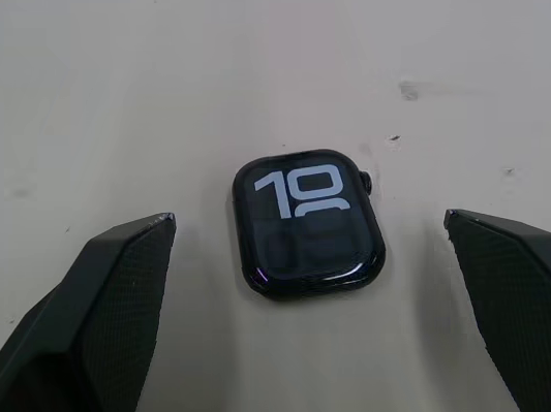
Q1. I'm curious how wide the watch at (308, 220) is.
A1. approximately 3.6 centimeters

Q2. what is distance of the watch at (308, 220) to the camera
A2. approximately 10.3 centimeters

